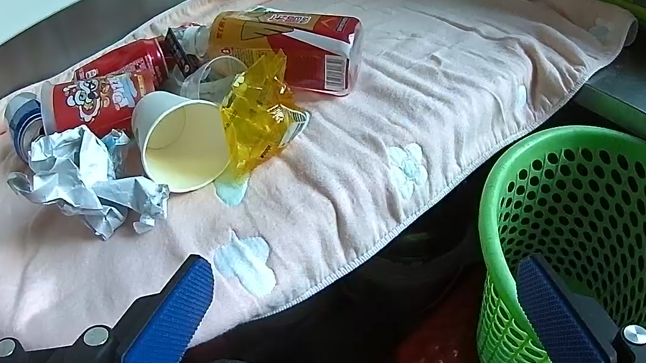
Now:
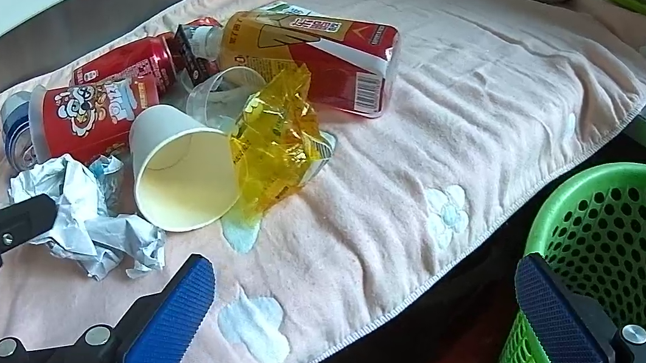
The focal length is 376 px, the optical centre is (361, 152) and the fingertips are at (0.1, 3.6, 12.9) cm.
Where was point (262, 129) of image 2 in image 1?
[247, 100]
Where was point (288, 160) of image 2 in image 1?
[269, 123]
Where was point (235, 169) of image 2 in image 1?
[226, 136]
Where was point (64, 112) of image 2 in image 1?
[72, 101]
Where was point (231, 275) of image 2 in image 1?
[224, 223]
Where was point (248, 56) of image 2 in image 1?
[233, 48]
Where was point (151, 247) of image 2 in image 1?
[156, 199]
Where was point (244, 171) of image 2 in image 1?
[233, 138]
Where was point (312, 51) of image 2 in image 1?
[287, 40]
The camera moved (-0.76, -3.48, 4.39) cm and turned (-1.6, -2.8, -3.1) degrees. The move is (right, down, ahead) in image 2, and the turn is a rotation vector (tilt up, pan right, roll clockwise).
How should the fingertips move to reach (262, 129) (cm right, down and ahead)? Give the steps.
Match in image 1: (247, 100)
Lens distortion: small
Corrected for the turn = (247, 100) rotated by (1.6, 2.8, 3.1) degrees = (270, 84)
Shift in y = 84 − 129 = -45 px
Pixels from centre = 84 − 152 = -68 px
Depth = (focal length × move down − pixels from centre × move ahead) / shift = (376 × (-3.48) − (-68) × 4.39) / (-45) = (-1308.48 − (-298.52)) / (-45) = -1009.96 / (-45) = 22.4 cm
Right of the camera = (x − centre x) × depth / focal length = (262 − 361) × 22.4 / 376 = -5.9 cm
Down from the camera = (y − centre y) × depth / focal length = (129 − 152) × 22.4 / 376 = -1.4 cm
Offset = (right, down, depth) − fingertips = (-5.9, -1.4, 22.4) − (0.1, 3.6, 12.9) = (-6.0, -5.0, 9.5) cm
Would closing now pinch that exact spot? no
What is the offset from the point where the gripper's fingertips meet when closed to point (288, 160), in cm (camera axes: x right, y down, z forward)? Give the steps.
Match in image 1: (269, 123)
Lens distortion: small
Corrected for the turn = (269, 123) rotated by (1.6, 2.8, 3.1) degrees = (290, 108)
Shift in y = 108 − 160 = -52 px
Pixels from centre = 108 − 152 = -44 px
Depth = (focal length × move down − pixels from centre × move ahead) / shift = (376 × (-3.48) − (-44) × 4.39) / (-52) = (-1308.48 − (-193.16)) / (-52) = -1115.32 / (-52) = 21.4 cm
Right of the camera = (x − centre x) × depth / focal length = (288 − 361) × 21.4 / 376 = -4.2 cm
Down from the camera = (y − centre y) × depth / focal length = (160 − 152) × 21.4 / 376 = 0.5 cm
Offset = (right, down, depth) − fingertips = (-4.2, 0.5, 21.4) − (0.1, 3.6, 12.9) = (-4.3, -3.1, 8.5) cm
Would closing now pinch that exact spot? no
